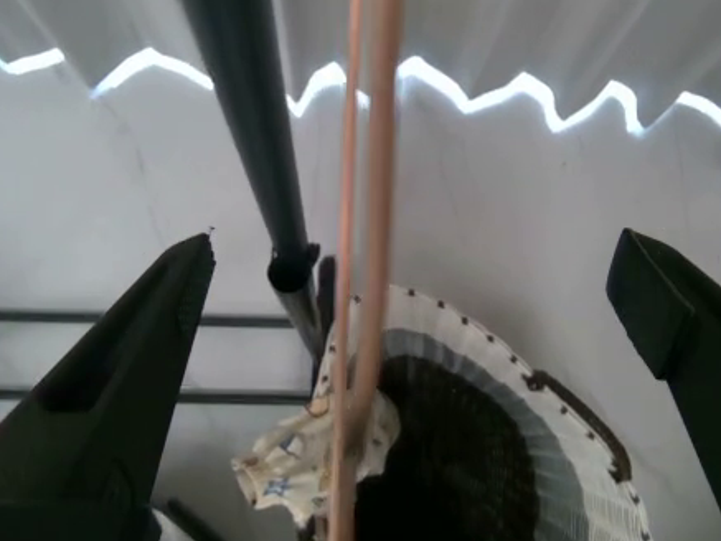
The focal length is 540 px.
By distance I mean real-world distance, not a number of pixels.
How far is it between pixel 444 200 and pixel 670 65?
503 mm

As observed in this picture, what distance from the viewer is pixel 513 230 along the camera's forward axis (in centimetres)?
111.6

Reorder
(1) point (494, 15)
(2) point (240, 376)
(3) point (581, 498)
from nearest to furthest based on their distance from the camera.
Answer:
(3) point (581, 498), (1) point (494, 15), (2) point (240, 376)

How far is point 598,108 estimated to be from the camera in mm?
1177

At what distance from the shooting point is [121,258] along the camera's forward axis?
1.059m

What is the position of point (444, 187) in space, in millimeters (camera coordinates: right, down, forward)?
(180, -177, 1125)

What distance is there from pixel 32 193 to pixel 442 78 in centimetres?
87.3

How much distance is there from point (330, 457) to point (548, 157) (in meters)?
0.872

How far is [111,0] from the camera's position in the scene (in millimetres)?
939

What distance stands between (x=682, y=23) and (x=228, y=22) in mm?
1028

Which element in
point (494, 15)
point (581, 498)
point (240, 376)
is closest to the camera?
point (581, 498)

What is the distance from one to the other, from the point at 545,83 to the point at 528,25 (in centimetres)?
21.3

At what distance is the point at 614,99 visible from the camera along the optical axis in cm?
117.2

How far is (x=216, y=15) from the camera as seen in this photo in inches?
4.53

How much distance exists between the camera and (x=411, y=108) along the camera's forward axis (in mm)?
1153

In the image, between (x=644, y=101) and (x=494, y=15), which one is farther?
(x=644, y=101)

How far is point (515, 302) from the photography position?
1.089m

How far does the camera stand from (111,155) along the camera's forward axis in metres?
1.100

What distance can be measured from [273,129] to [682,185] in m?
1.259

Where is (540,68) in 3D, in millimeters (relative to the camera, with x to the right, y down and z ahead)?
(353, -396, 1024)

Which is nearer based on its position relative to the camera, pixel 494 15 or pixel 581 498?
pixel 581 498

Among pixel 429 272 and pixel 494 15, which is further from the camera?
pixel 429 272

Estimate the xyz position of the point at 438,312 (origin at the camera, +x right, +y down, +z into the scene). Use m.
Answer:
(0.091, 0.049, 0.622)
